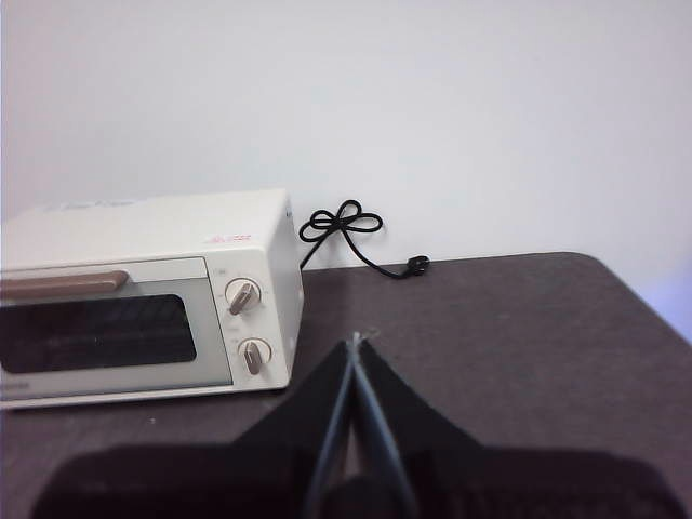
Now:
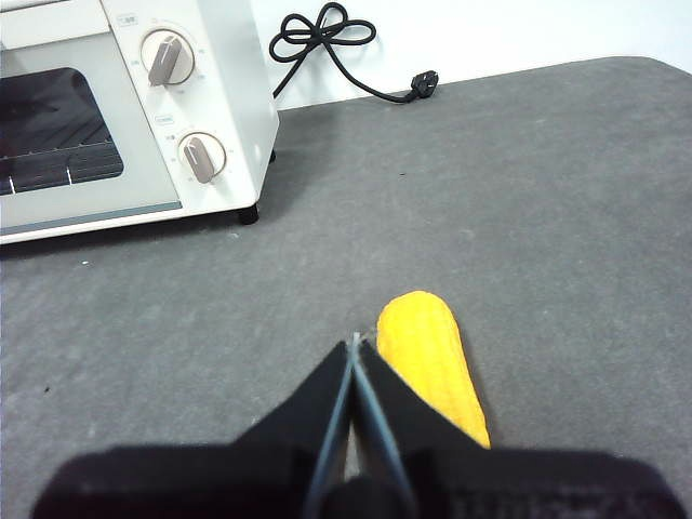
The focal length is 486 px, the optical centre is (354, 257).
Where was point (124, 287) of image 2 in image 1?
hidden
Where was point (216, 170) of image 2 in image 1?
[263, 363]
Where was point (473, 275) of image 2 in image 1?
hidden
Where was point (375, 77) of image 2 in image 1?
[380, 252]
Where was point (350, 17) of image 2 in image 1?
[364, 211]
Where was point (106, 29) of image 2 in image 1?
[204, 276]
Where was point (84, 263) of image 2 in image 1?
[152, 420]
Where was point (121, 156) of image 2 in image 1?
[196, 349]
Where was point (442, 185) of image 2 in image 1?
[426, 374]
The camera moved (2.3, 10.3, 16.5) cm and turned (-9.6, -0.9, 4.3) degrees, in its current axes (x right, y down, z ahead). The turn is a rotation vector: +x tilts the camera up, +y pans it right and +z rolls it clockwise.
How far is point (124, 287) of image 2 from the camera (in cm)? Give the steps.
Match in image 1: hidden, so can't triangulate
Depth by eye ≈ 38.7 cm
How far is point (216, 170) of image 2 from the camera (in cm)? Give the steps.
Match in image 1: (263, 363)
Lens distortion: small
Without the rotation = (263, 363) rotated by (9.6, 0.9, -4.3) degrees = (278, 286)
Disparity in y = 286 - 170 = 116 px
Pixels from centre = 286 - 257 = 29 px
Depth = (focal length · move down - pixels from centre · move ahead) / disparity = (486 · 10.3 - 29 · 16.5) / 116 = (5005.8 - 478.5) / 116 = 4527.3 / 116 = 39.0 cm
